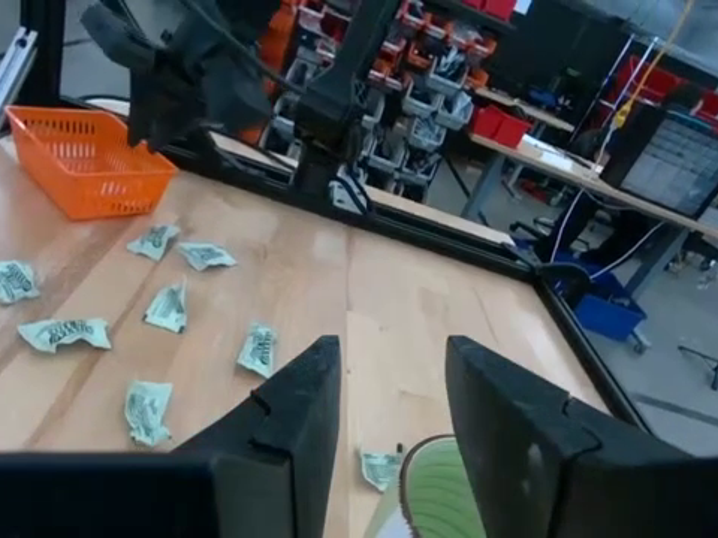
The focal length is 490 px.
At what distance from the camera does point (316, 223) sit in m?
0.646

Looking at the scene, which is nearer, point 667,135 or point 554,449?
point 554,449

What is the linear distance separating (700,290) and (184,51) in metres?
5.043

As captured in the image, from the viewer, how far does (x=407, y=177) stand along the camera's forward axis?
2315 millimetres

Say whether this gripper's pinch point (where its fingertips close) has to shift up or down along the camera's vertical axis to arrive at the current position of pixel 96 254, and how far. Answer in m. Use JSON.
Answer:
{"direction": "up", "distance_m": 0.032}

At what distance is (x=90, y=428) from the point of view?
0.289 m

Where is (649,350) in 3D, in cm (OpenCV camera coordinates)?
(170.4, 47.9, 285.7)

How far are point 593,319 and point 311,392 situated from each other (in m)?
2.923

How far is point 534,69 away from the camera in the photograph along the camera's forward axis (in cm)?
400.5

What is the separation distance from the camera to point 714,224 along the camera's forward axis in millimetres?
2465

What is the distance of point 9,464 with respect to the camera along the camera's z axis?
0.110 feet

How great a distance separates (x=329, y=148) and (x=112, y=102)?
0.355m

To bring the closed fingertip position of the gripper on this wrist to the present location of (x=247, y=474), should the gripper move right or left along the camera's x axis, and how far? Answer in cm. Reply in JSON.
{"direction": "left", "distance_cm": 1.7}

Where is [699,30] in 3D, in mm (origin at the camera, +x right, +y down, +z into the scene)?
(2989, -2099, 4308)

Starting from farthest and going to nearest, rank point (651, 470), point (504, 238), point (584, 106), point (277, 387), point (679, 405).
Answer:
point (584, 106) → point (679, 405) → point (504, 238) → point (277, 387) → point (651, 470)

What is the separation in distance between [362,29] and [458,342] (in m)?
0.567

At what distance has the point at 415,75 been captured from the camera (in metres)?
2.099

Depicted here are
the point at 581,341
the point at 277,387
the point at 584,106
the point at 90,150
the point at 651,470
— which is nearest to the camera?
the point at 651,470

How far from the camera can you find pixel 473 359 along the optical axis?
3.57 inches

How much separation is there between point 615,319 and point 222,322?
2.759m

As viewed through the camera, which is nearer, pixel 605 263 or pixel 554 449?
pixel 554 449

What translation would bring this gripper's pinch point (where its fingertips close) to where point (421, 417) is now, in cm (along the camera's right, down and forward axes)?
(4.4, 10.6, 29.8)

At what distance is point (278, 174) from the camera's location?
2.291 feet

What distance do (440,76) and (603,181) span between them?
982mm

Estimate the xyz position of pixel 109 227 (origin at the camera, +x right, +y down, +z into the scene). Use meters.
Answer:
(-0.247, -0.041, 0.469)

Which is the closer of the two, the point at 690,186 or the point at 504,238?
the point at 504,238

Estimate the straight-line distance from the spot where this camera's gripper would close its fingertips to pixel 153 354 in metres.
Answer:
0.299
